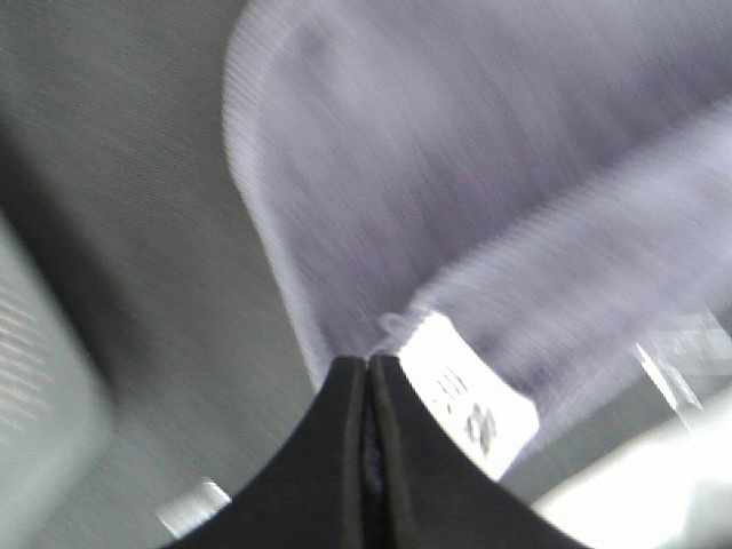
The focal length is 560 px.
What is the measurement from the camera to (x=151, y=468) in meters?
0.329

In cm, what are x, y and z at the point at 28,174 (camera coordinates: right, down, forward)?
(-17.4, -3.9, 29.6)

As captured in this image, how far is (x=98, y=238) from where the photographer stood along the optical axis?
30.1cm

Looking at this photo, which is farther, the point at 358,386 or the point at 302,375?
the point at 302,375

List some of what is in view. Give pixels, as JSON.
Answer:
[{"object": "white label", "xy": [469, 395]}]

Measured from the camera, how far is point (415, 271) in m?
0.288

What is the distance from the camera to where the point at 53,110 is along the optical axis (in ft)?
0.946

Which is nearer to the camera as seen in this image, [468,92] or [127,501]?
[468,92]

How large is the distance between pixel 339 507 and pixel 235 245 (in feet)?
0.794

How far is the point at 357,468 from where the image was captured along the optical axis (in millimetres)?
79

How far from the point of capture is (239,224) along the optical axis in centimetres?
29.5

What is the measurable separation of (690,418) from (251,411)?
23.6cm

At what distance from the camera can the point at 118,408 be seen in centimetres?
32.2

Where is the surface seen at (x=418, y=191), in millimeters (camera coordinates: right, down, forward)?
(27, -29, 282)

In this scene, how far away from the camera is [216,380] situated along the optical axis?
0.315 m

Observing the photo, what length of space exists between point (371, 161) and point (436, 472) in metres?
0.219

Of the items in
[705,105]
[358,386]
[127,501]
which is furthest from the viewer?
[127,501]

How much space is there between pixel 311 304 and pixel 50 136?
15.8 cm
